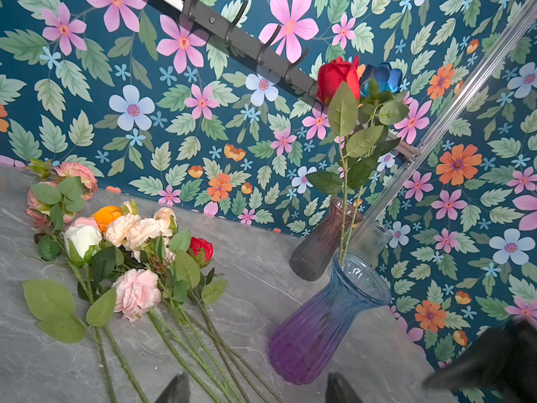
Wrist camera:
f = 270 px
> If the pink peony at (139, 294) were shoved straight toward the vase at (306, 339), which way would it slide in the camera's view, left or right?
Right
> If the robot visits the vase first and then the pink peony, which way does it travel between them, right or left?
Left
